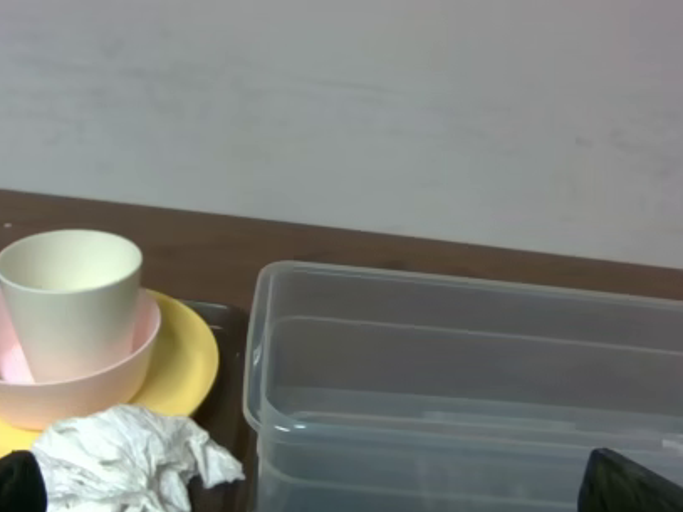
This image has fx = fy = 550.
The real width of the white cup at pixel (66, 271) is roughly 69 mm.
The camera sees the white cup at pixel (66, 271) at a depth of 322 mm.
